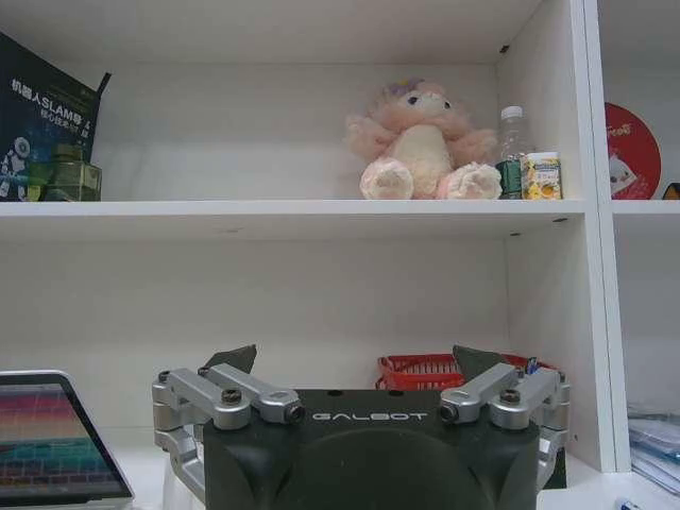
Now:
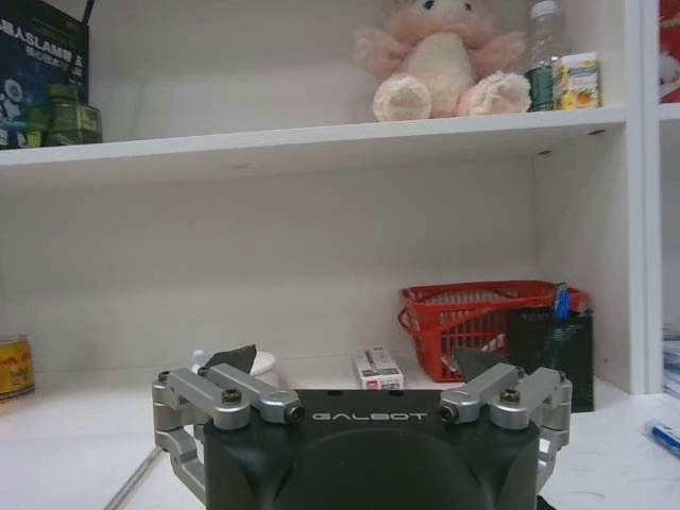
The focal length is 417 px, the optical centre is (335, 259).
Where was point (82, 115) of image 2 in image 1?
[85, 173]
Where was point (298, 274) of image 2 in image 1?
[278, 338]
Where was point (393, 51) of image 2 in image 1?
[380, 137]
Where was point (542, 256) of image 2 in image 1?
[514, 331]
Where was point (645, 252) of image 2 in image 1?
[607, 331]
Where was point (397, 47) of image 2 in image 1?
[384, 134]
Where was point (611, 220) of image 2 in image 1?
[575, 300]
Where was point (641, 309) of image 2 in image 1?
[606, 386]
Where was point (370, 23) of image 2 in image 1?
[359, 111]
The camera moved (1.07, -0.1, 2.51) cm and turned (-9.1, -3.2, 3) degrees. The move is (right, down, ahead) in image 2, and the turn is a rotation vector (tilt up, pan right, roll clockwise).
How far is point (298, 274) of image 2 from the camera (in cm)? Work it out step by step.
In image 1: (278, 338)
Lens distortion: small
Corrected for the turn = (278, 338) rotated by (9.1, 3.2, -3) degrees = (305, 273)
Parallax in x = 305 - 298 = 7 px, too small to triangulate
Estimated depth ≈ 73.7 cm
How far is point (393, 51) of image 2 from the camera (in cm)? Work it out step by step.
In image 1: (380, 137)
Lens distortion: small
Corrected for the turn = (380, 137) rotated by (9.1, 3.2, -3) degrees = (399, 57)
Parallax in x = 399 - 393 = 6 px, too small to triangulate
Estimated depth ≈ 60.1 cm
